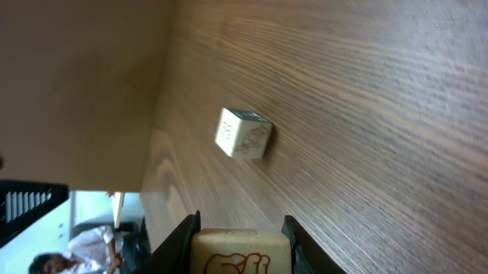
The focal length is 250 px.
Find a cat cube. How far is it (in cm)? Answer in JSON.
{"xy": [245, 129], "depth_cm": 17.6}
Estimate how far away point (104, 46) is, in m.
0.458
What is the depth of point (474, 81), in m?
0.090
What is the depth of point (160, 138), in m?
0.478
